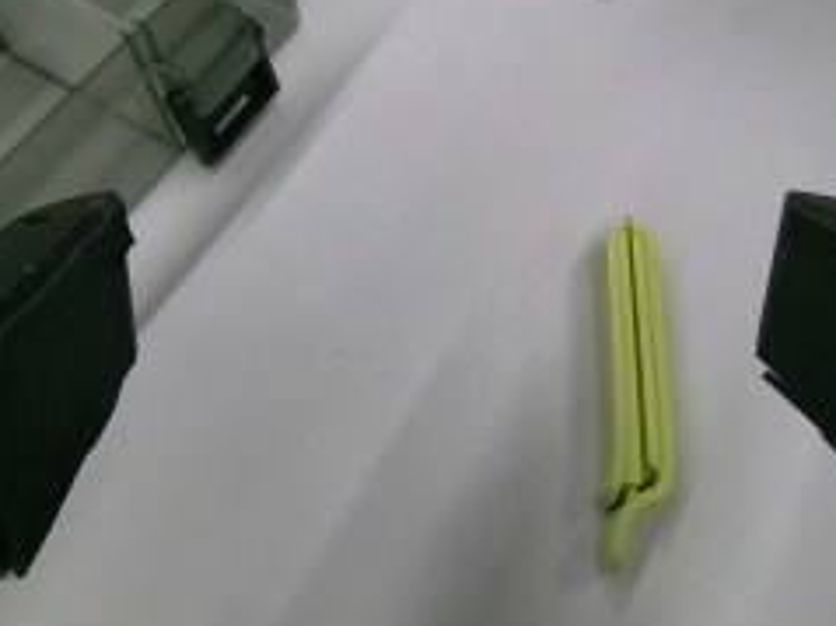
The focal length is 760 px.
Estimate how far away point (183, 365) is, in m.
0.16
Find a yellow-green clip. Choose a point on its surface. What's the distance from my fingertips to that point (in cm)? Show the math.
Where the fingertips would meet: pixel (464, 274), depth ~ 11.2 cm
Yellow-green clip: pixel (638, 379), depth ~ 14.0 cm
Forward = object depth - fingertip depth = 14.0 - 11.2 = 2.8 cm
Right of the fingertips ~ 3.5 cm
Down from the fingertips ~ 2.1 cm
Distance = sqrt(forward**2 + right**2 + down**2) = sqrt(2.8**2 + 3.5**2 + 2.1**2) = 4.9 cm
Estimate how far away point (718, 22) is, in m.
0.20
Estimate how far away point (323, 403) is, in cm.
15.1
